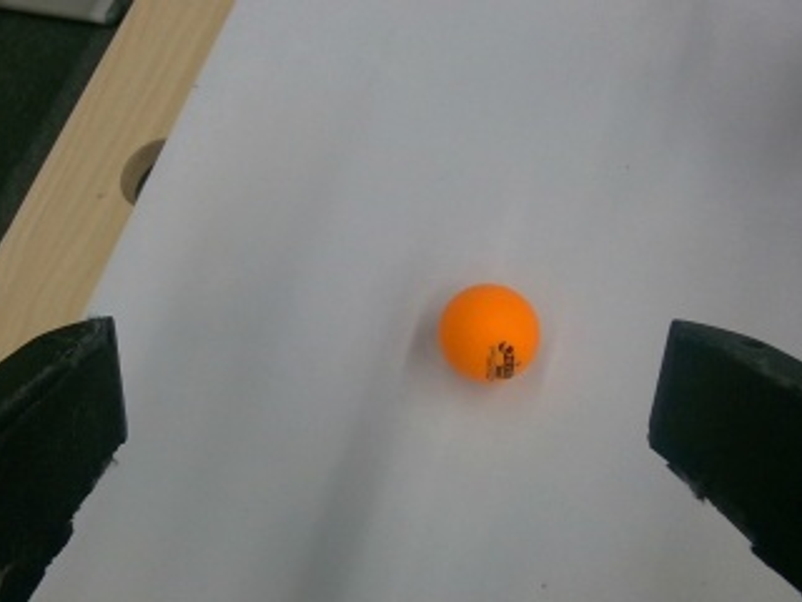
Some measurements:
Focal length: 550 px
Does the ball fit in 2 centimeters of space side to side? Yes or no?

No

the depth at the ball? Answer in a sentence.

The ball is at a depth of 20.8 centimeters.

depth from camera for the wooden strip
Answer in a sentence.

The wooden strip is at a depth of 33.9 centimeters.

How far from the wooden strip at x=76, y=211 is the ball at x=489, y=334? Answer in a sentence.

In the real scene, the ball and the wooden strip are separated by 26.7 centimeters, point to point.

